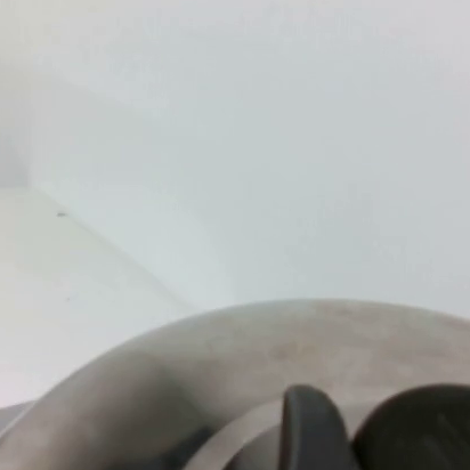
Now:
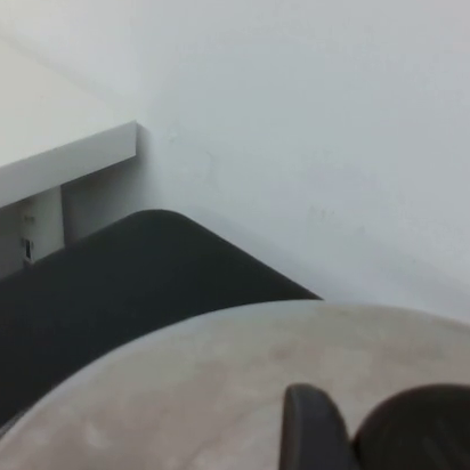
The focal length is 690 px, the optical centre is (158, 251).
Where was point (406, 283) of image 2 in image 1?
out of view
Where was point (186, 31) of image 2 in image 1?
[269, 293]
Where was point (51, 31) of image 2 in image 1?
[170, 273]
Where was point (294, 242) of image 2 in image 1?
out of view
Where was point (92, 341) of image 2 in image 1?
out of view
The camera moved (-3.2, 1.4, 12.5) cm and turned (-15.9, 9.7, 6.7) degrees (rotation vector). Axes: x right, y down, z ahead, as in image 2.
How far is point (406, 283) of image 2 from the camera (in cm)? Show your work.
Match in image 1: out of view, so can't triangulate
Depth ≈ 42.1 cm
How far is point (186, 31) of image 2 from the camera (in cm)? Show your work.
Match in image 1: (269, 293)
Lens distortion: small
Corrected for the turn = (269, 293) rotated by (15.9, -9.7, -6.7) degrees = (145, 93)
Shift in y = 93 − 31 = 62 px
Pixels from centre = 93 − 251 = -158 px
Depth = (focal length × move down − pixels from centre × move ahead) ÷ shift = (690 × 1.4 − (-158) × 12.5) ÷ 62 = (966 − (-1975)) ÷ 62 = 2941 ÷ 62 = 47.4 cm
